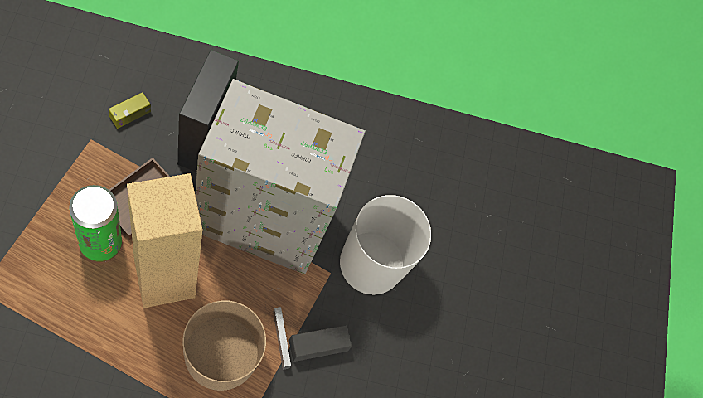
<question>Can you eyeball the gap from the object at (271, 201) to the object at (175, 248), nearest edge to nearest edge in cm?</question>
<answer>about 2.9 centimetres</answer>
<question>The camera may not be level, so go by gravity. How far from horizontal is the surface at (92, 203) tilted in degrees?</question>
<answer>about 0°</answer>
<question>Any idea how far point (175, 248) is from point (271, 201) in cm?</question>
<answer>about 12.3 centimetres</answer>
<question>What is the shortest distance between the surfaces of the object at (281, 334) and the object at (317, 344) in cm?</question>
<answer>about 0.5 centimetres</answer>
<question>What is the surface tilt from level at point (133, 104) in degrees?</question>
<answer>about 0°</answer>
